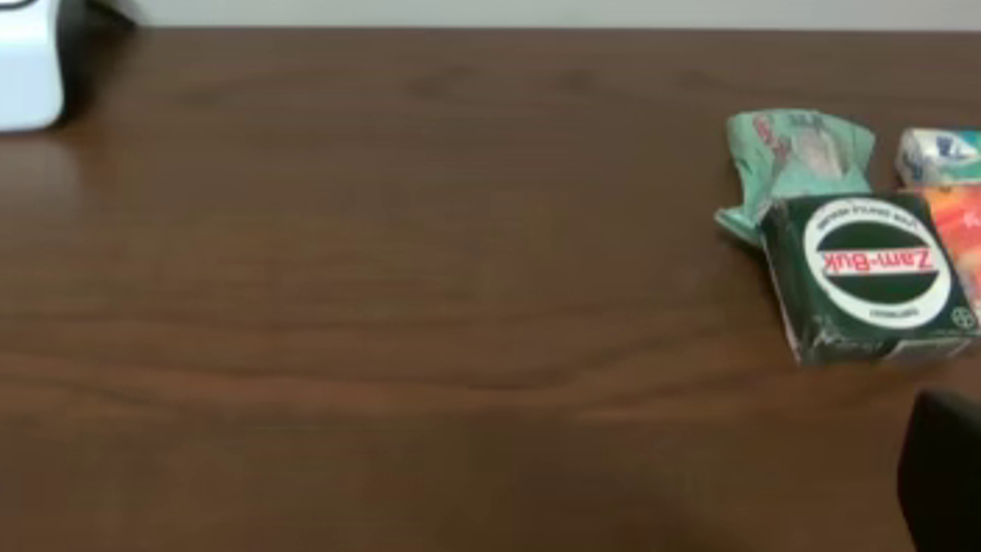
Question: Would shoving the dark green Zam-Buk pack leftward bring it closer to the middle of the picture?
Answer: yes

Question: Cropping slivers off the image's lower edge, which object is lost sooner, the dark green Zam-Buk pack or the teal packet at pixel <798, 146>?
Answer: the dark green Zam-Buk pack

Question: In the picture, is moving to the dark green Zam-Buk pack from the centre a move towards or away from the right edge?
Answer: towards

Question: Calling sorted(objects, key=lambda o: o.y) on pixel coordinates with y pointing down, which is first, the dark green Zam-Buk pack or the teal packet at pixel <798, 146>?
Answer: the teal packet

